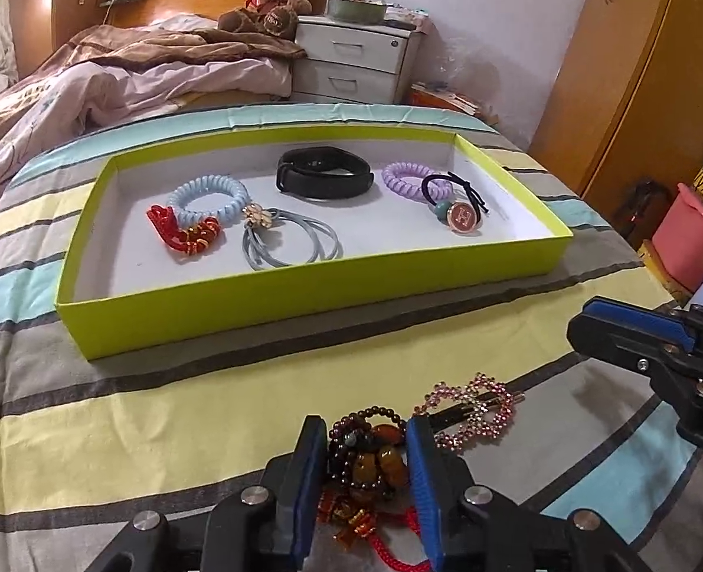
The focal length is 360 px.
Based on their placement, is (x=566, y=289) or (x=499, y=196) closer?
(x=566, y=289)

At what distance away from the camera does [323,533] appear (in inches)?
3.91

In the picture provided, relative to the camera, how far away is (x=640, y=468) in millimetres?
123

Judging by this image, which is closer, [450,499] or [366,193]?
[450,499]

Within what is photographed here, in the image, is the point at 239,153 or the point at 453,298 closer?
the point at 453,298

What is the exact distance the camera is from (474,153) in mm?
279

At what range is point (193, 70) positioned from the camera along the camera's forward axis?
31.11 inches

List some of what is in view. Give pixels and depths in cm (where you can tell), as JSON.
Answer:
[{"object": "wooden wardrobe", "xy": [662, 59]}, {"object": "pink bin", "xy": [689, 237]}, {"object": "black band", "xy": [324, 179]}, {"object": "pink beaded hair clip", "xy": [470, 412], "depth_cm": 13.9}, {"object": "lime-green tray", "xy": [278, 305], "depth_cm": 15.2}]

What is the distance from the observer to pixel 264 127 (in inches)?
12.84

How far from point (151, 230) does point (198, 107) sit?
2.762ft

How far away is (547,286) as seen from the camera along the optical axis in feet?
0.70

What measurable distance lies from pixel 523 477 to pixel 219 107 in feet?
1.36

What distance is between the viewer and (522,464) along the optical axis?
0.412ft

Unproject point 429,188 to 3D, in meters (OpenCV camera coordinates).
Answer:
(0.056, -0.072, 0.254)

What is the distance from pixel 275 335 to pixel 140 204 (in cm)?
14.9

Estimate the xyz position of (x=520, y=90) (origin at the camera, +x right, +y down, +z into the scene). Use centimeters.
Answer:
(75.2, -92.6, 136.6)

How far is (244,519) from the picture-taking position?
6.3cm

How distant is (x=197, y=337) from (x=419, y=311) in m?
0.11
